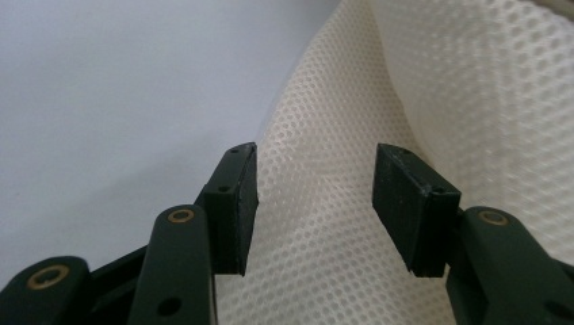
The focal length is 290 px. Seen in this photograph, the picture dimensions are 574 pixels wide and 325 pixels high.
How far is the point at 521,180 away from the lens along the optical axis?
0.094 meters

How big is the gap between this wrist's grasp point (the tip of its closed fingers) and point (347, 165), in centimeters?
4.4

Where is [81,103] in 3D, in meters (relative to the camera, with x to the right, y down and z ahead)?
(-0.096, -0.028, 0.136)

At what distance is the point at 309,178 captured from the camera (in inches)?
5.46

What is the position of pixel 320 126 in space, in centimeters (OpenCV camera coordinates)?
(1.7, -1.8, 14.7)

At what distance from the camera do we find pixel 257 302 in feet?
0.347

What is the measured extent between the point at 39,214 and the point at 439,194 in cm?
14.8

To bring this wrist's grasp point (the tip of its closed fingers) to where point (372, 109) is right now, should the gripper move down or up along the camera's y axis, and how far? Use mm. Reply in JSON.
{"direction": "up", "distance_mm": 31}

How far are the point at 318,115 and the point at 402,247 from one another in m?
0.081

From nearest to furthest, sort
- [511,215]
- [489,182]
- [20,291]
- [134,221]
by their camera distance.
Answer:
[20,291]
[511,215]
[489,182]
[134,221]

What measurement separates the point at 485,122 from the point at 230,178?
4.13 inches

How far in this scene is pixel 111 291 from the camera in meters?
0.064

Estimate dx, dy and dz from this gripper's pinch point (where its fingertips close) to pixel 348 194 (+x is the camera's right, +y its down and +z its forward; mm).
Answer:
(20, 14, 33)

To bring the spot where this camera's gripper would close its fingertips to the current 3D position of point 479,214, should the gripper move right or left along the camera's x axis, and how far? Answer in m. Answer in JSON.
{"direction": "right", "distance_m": 0.039}

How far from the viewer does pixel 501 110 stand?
10.7 centimetres

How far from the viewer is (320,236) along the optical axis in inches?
5.10

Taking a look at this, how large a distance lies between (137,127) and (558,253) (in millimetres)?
169

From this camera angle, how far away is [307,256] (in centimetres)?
12.3

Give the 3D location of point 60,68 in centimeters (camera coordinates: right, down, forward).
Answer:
(-10.6, -4.4, 13.7)

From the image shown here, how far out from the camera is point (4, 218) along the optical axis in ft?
0.378

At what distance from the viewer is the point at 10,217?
0.116m

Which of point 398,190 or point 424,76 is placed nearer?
point 398,190

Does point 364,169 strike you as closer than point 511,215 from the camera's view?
No

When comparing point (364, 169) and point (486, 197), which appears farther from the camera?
point (364, 169)

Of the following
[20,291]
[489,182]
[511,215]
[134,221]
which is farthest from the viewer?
[134,221]

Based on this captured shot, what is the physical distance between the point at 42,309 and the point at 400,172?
0.288 feet

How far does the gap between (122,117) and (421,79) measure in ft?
0.469
